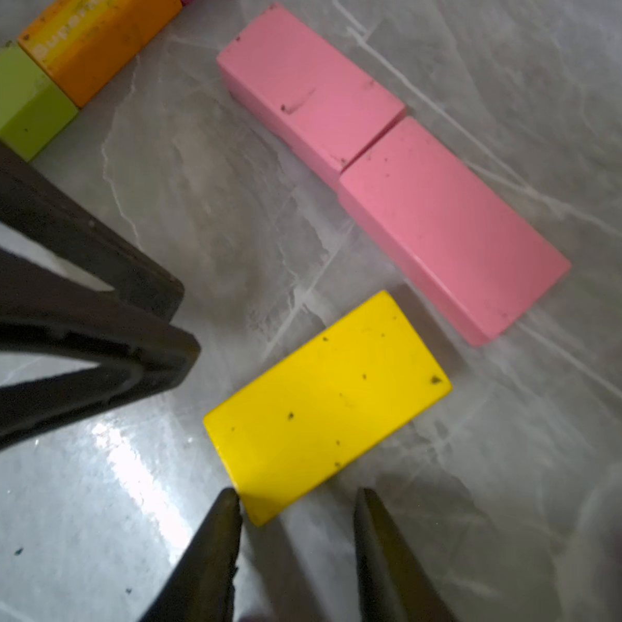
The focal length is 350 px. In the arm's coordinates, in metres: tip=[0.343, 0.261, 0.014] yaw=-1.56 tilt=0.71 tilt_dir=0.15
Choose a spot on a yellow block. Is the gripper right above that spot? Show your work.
Yellow block: pixel (328, 405)
Where the gripper would land: (301, 503)
Error right in the image ~ 0.008 m
Error up in the image ~ 0.027 m
Image right, in the arm's axes = (cos(yaw), sin(yaw)) = (cos(-1.56), sin(-1.56)) = (0.011, -1.000)
Image up, in the arm's axes = (-sin(yaw), cos(yaw)) = (1.000, 0.011)
Move = error right * image right + error up * image up = 0.008 * (0.011, -1.000) + 0.027 * (1.000, 0.011) = (0.027, -0.008) m
New position = tip + move = (0.343, 0.261) + (0.027, -0.008) = (0.370, 0.253) m
Length of the move = sqrt(0.027**2 + (-0.008)**2) = 0.028 m
Lined up (within 0.02 m)? 0.028 >= 0.02, so no
